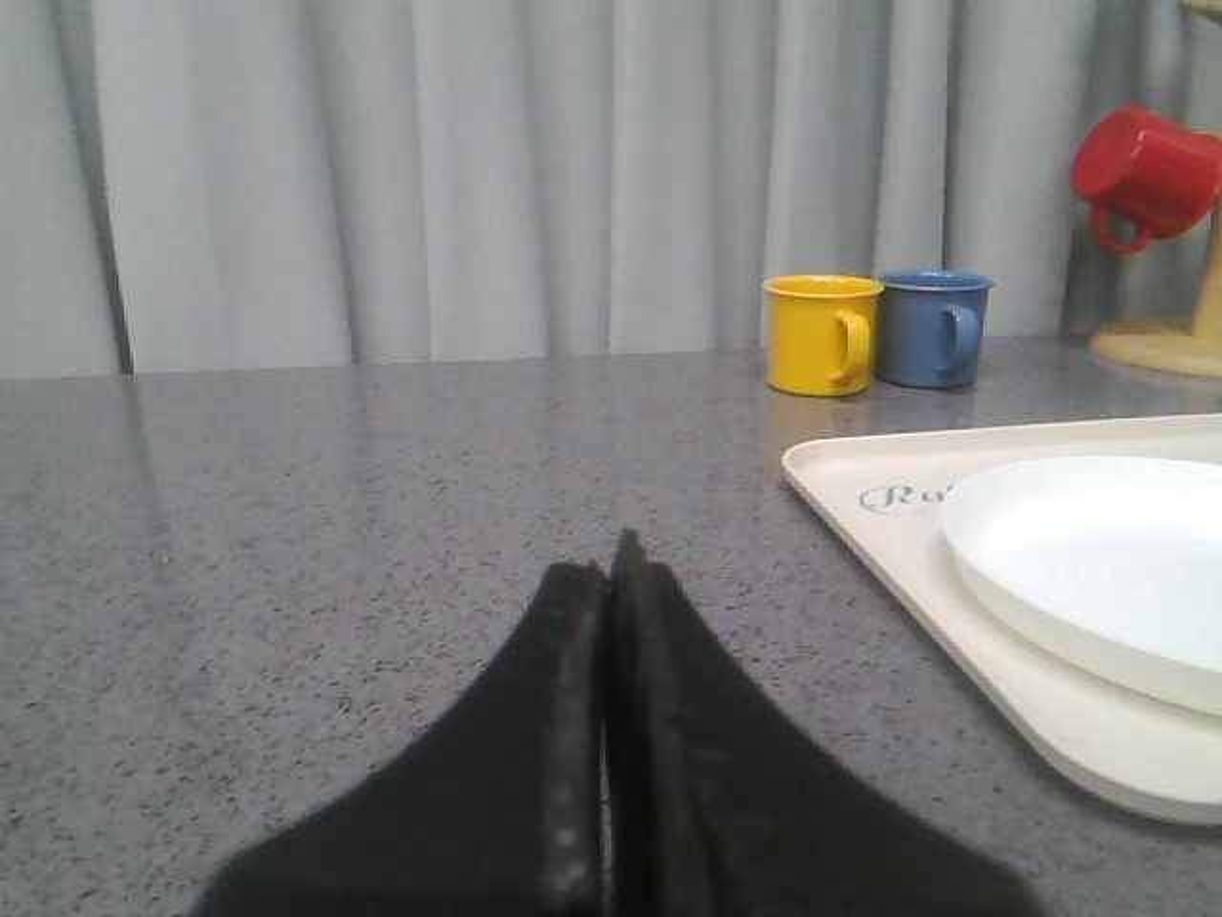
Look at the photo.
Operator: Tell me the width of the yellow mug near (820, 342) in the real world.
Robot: about 67 mm
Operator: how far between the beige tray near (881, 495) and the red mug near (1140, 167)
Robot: about 352 mm
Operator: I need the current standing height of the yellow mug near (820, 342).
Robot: about 67 mm
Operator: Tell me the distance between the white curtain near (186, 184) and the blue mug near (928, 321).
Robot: about 497 mm
